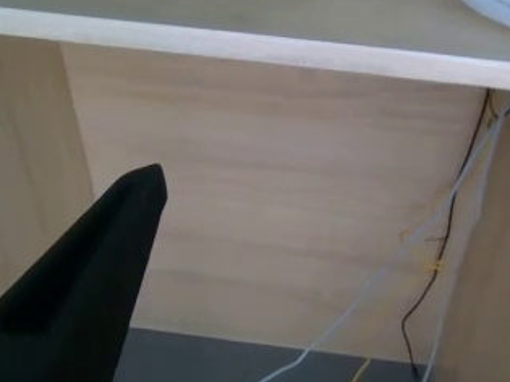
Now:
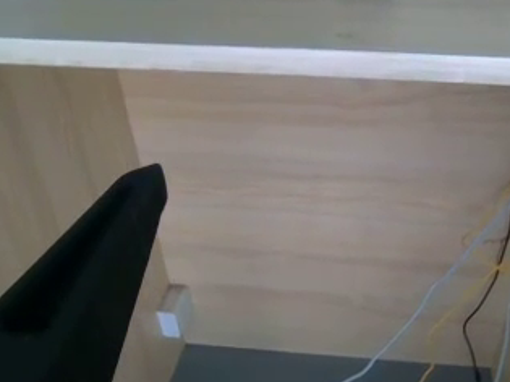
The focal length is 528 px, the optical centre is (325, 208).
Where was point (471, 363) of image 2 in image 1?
[409, 359]
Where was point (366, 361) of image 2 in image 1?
[300, 352]
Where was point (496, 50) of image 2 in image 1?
[374, 41]
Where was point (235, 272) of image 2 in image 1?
[177, 257]
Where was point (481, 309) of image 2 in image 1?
[419, 307]
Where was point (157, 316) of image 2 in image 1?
hidden
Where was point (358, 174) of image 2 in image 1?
[300, 164]
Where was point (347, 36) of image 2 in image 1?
[233, 17]
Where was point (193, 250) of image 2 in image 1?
hidden
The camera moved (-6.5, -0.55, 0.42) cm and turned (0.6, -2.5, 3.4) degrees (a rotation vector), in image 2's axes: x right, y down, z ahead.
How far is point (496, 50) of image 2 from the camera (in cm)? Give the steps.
Same point in image 1: (374, 41)
Lens distortion: small
Without the rotation = (374, 41) rotated by (-0.6, 2.5, -3.4) degrees = (387, 43)
Shift in x = 387 - 496 = -109 px
Pixels from centre = 387 - 325 = 62 px
Depth = (focal length · move right - pixels from centre · move ahead) / shift = (528 · (-6.5) - 62 · 0.42) / (-109) = (-3432 - 26.04) / (-109) = -3458.04 / (-109) = 31.7 cm
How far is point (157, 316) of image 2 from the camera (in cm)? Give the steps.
Same point in image 1: hidden, so can't triangulate
Depth by eye ≈ 109.7 cm
